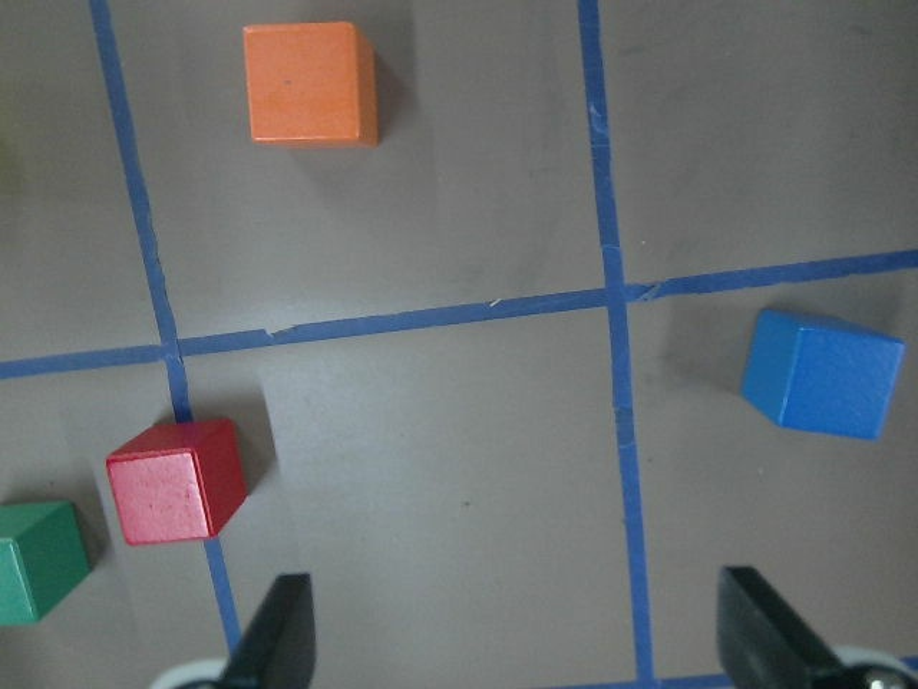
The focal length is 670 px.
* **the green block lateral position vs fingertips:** 9.6 inches left.
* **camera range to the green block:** 14.4 inches.
